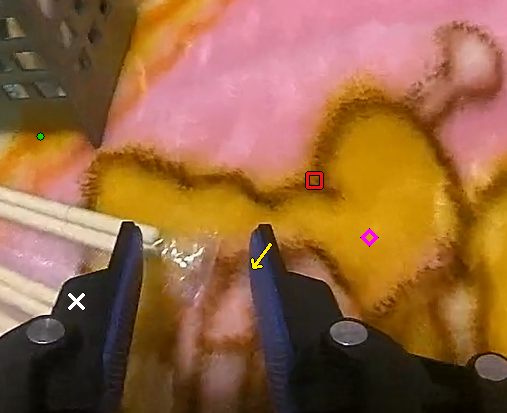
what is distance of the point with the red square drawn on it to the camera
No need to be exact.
14 centimeters
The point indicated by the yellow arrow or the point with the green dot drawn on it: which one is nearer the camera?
the point indicated by the yellow arrow
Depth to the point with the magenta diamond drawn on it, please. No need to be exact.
14 centimeters
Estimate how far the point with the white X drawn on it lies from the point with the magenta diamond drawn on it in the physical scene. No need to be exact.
8 centimeters
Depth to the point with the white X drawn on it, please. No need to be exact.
9 centimeters
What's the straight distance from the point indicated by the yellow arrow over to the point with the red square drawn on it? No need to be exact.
4 centimeters
